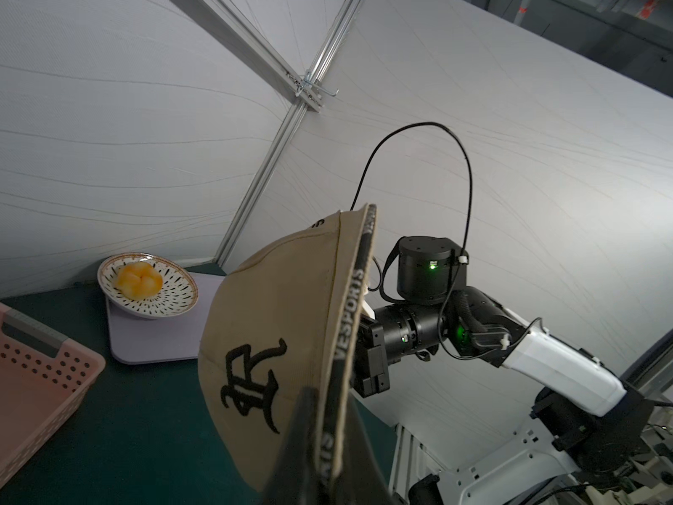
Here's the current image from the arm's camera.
extra camera distance the surface at (337, 65) compared to the black monogram at pixel (253, 380) ... 67 centimetres
